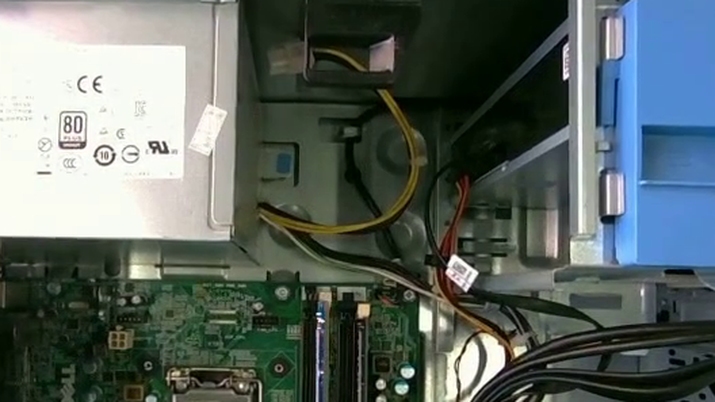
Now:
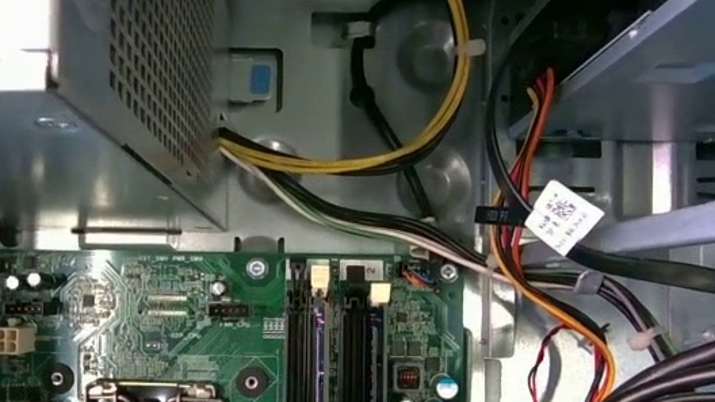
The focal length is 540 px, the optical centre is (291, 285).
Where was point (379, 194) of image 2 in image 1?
[364, 241]
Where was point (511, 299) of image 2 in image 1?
[451, 313]
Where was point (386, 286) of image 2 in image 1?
[367, 305]
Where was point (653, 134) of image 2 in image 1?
[546, 204]
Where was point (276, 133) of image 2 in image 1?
[295, 200]
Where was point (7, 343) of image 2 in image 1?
[118, 341]
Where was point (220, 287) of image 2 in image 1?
[260, 305]
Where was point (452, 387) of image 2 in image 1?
[411, 371]
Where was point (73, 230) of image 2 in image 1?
[156, 265]
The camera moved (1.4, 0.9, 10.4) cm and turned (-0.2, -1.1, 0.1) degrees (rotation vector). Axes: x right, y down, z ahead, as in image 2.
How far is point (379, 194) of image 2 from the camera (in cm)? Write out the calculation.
Same point in image 1: (364, 241)
Lens distortion: small
With the camera's turn undone = (364, 241) rotated by (0.2, 1.1, -0.1) degrees = (375, 239)
Shift in y = 239 - 194 = 45 px
Pixels from centre = 239 - 285 = -46 px
Depth = (focal length × move down - pixels from centre × move ahead) / shift = (540 × 0.9 - (-46) × 10.4) / 45 = (486 - (-478.4)) / 45 = 964.4 / 45 = 21.4 cm
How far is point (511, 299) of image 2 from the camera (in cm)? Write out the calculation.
Same point in image 1: (451, 313)
Lens distortion: small
With the camera's turn undone = (451, 313) rotated by (0.2, 1.1, -0.1) degrees = (462, 311)
Shift in x = 462 - 511 = -49 px
Pixels from centre = 462 - 291 = 171 px
Depth = (focal length × move right - pixels from centre × move ahead) / shift = (540 × 1.4 - 171 × 10.4) / (-49) = (756 - 1778.4) / (-49) = -1022.4 / (-49) = 20.9 cm
